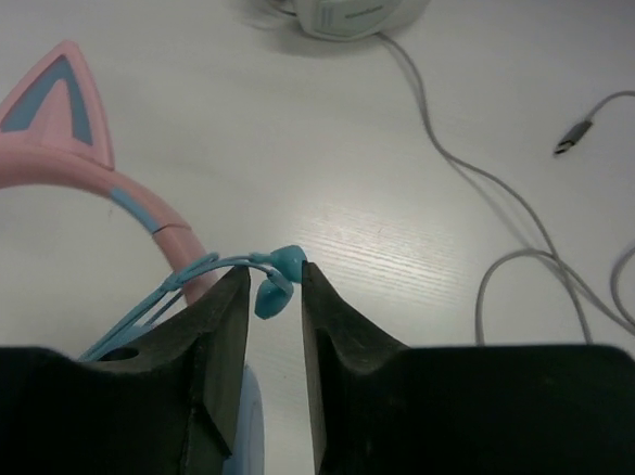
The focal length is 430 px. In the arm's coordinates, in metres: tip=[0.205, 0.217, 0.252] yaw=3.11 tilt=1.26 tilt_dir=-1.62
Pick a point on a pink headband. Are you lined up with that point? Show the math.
Pink headband: pixel (45, 136)
Going straight down, the gripper lands at: (275, 284)
Error right in the image ≈ -0.082 m
Error up in the image ≈ 0.046 m
Image right, in the arm's axes = (cos(yaw), sin(yaw)) = (cos(3.11), sin(3.11)) = (-1.000, 0.032)
Image up, in the arm's axes = (-sin(yaw), cos(yaw)) = (-0.032, -1.000)
Move = error right · image right + error up · image up = -0.082 · (-1.000, 0.032) + 0.046 · (-0.032, -1.000) = (0.081, -0.049) m
Target = tip + move = (0.205, 0.217) + (0.081, -0.049) = (0.286, 0.168) m
Length of the move = √(0.081² + (-0.049)²) = 0.095 m
Lined up (within 0.02 m)? 0.095 ≥ 0.02, so no
